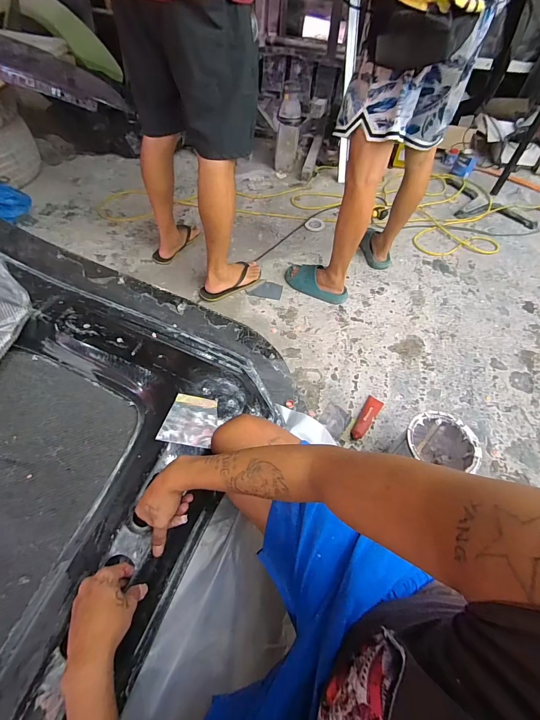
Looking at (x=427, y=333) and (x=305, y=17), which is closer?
(x=427, y=333)

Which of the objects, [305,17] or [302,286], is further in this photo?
[305,17]

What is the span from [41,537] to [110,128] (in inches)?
80.79

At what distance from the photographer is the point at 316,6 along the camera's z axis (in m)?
1.814

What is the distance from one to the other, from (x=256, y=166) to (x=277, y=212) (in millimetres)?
507

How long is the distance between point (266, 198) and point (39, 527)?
1.607 meters

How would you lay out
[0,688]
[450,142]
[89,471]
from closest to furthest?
[0,688] → [89,471] → [450,142]

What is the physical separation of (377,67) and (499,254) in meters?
1.049

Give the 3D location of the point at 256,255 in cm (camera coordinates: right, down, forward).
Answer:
(-6.0, -45.6, 146.5)

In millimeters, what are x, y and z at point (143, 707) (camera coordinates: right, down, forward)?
(-174, 479, 462)

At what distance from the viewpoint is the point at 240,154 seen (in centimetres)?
95.1

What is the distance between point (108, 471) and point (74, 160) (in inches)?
74.97

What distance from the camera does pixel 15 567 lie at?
1.738 ft

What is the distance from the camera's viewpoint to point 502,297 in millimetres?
1336

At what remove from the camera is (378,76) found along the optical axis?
80.0 centimetres

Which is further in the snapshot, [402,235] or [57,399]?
[402,235]

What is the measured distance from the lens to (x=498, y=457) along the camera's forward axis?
3.152 feet

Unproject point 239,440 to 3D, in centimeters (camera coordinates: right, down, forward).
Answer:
(-5.1, 13.7, 56.6)

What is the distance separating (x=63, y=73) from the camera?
50.85 inches

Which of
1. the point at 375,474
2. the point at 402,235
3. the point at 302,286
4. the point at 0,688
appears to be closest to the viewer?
the point at 375,474

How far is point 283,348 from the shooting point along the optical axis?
1154mm

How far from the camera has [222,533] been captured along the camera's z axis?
1.989 feet

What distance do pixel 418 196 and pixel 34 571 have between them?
140.8cm
